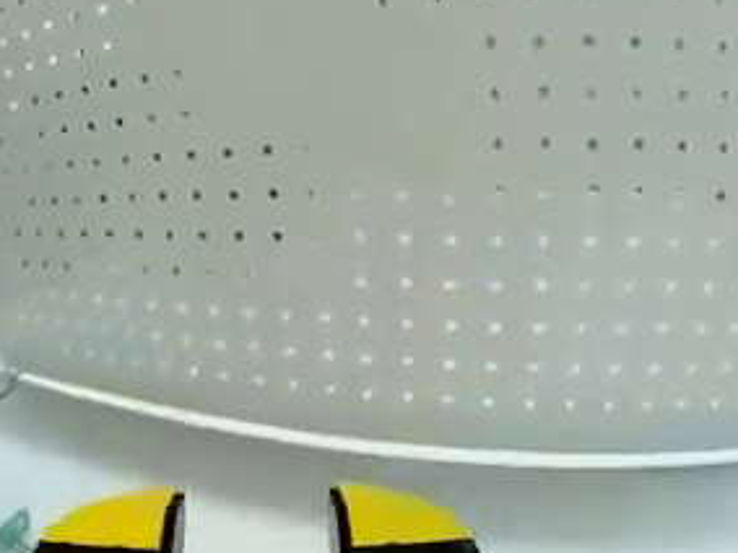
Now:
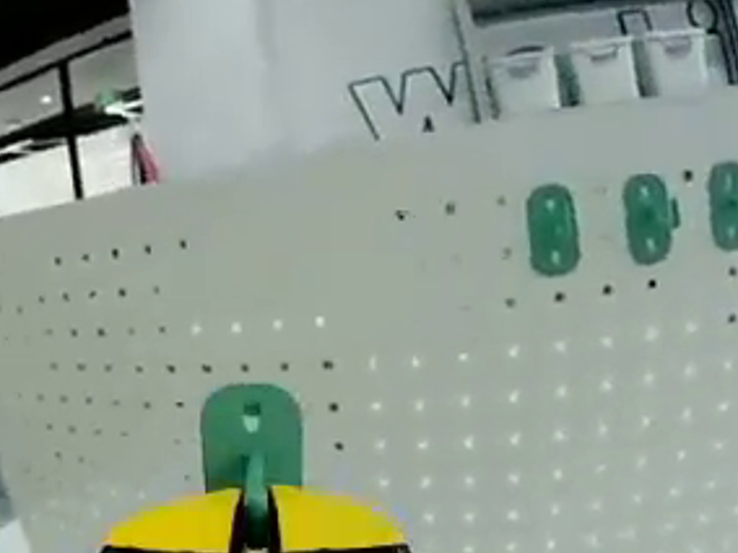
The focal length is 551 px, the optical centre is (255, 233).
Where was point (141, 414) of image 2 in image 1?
[85, 138]
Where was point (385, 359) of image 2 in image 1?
[311, 53]
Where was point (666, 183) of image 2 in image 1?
out of view
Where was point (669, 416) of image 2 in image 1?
[616, 143]
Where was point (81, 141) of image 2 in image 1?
hidden
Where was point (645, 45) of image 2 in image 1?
out of view
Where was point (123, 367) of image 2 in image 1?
[71, 91]
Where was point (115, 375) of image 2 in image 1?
[64, 101]
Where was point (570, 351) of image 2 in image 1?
[499, 51]
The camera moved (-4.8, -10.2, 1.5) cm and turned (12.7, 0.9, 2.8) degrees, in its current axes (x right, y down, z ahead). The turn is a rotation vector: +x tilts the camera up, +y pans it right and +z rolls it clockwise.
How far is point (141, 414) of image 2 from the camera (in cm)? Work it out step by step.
Match in image 1: (85, 138)
Lens distortion: too large to triangulate
Depth ≈ 35.8 cm
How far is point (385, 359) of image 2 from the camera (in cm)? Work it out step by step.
Match in image 1: (311, 53)
Lens distortion: too large to triangulate
Depth ≈ 28.8 cm
